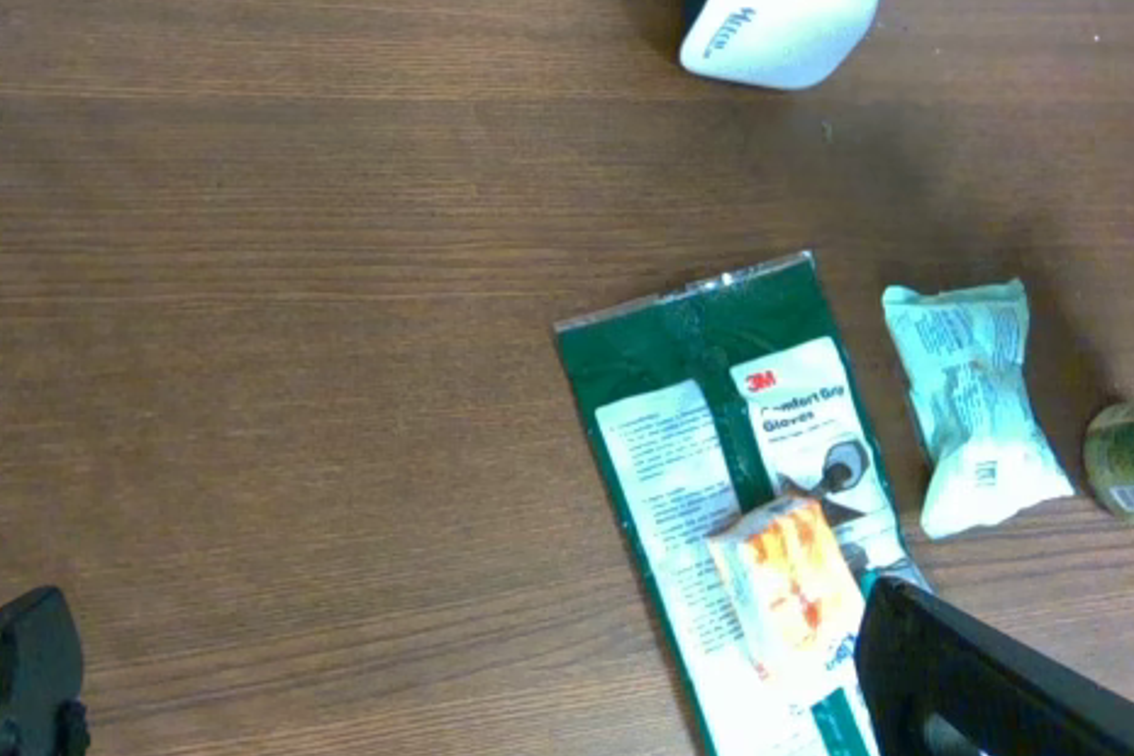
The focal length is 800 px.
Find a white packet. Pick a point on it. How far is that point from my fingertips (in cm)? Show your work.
Where the fingertips would meet: pixel (466, 631), depth ~ 9.5 cm
White packet: pixel (962, 328), depth ~ 38.3 cm
Ahead = object depth - fingertip depth = 38.3 - 9.5 = 28.8 cm
Right of the fingertips ~ 23.9 cm
Down from the fingertips ~ -4.5 cm
Distance = sqrt(ahead**2 + right**2 + down**2) = sqrt(28.8**2 + 23.9**2 + (-4.5)**2) = 37.7 cm
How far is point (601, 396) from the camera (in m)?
0.374
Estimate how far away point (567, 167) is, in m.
0.405
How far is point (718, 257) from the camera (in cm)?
41.2
